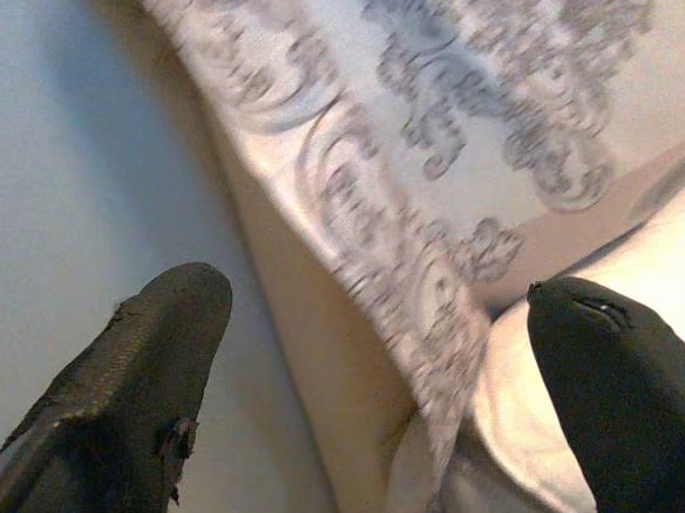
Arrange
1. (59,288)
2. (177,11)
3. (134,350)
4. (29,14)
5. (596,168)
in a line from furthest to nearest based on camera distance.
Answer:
(596,168) → (59,288) → (29,14) → (177,11) → (134,350)

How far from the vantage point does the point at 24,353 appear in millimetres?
365

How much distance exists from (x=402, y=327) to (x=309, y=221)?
0.086 meters

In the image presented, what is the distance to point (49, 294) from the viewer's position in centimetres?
36.5

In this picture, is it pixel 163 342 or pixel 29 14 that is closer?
pixel 163 342

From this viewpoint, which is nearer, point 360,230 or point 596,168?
point 360,230

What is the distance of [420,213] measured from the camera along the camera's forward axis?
1.242 feet

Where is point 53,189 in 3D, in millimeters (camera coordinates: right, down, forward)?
(-210, -49, 347)

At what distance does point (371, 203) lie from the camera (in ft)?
0.954

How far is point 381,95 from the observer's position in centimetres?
35.2

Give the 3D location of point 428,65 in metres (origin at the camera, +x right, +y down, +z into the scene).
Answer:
(0.066, -0.147, 0.366)

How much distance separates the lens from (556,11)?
42.9 centimetres

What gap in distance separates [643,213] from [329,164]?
43.7 cm

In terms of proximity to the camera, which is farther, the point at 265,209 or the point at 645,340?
the point at 265,209

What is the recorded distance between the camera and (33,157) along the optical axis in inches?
13.15

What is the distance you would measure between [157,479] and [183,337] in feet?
0.070

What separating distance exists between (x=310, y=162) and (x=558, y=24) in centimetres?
30.8

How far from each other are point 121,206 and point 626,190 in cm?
49.4

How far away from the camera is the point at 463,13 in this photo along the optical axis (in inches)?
14.70

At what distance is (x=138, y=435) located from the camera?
0.212 feet

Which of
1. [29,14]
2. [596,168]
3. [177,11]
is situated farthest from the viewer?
[596,168]

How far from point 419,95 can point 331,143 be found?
12.0cm

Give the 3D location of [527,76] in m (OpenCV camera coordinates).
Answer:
(0.159, -0.155, 0.410)
